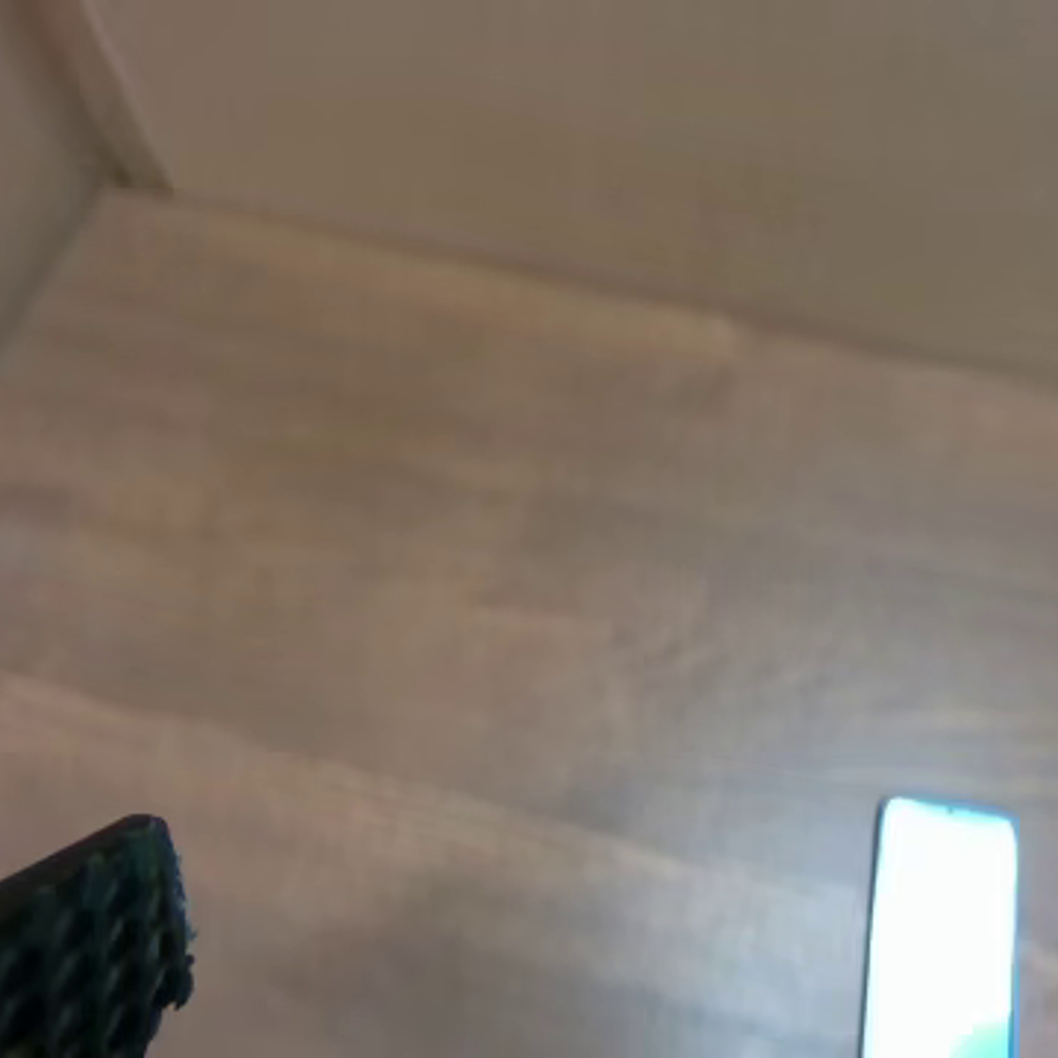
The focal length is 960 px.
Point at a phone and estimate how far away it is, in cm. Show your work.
Pixel: (941, 944)
Edge pixels: (871, 927), (1015, 927)
Size in pixels = 1015 - 871 = 144 px
Real size ≈ 7.9 cm
Distance = focal length * real size / size in pixels = 960 * 7.9 / 144 = 52.7 cm
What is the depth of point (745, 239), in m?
0.632
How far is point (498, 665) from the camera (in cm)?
57.6
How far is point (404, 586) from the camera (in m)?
0.598
